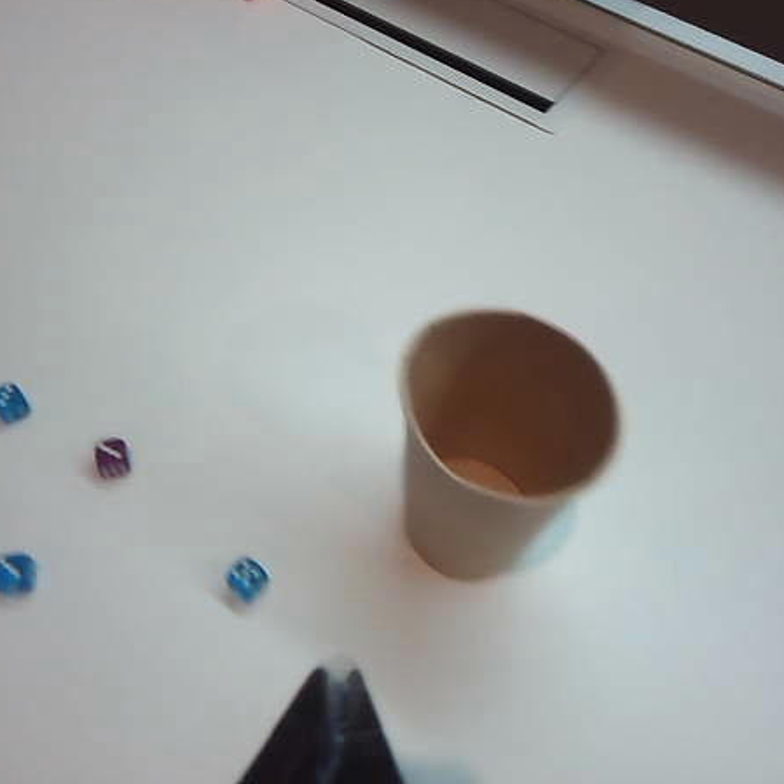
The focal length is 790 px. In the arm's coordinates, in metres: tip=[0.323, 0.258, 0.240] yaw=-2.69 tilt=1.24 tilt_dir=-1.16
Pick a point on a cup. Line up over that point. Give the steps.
Cup: pixel (507, 444)
Going straight down, the gripper lands: below the image
Gap right in the image ~ 0.065 m
Gap up in the image ~ 0.152 m
Image right, in the arm's axes = (cos(yaw), sin(yaw)) = (cos(-2.69), sin(-2.69)) = (-0.900, -0.436)
Image up, in the arm's axes = (-sin(yaw), cos(yaw)) = (0.436, -0.900)
Move = gap right * image right + gap up * image up = 0.065 * (-0.900, -0.436) + 0.152 * (0.436, -0.900) = (0.008, -0.165) m
Target = tip + move = (0.323, 0.258) + (0.008, -0.165) = (0.331, 0.093) m
Length of the move = sqrt(0.008**2 + (-0.165)**2) = 0.165 m
Lined up before moving (within 0.02 m)? 0.165 >= 0.02, so no
